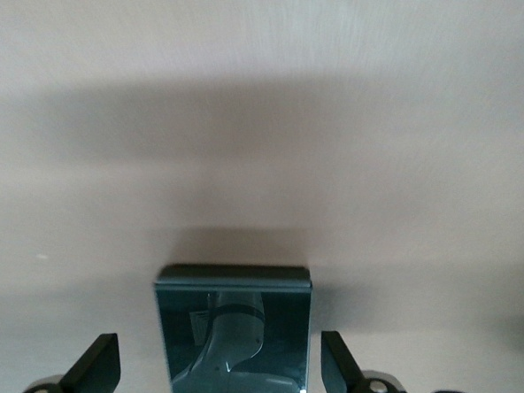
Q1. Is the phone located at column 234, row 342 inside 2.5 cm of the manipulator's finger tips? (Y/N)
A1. Y.

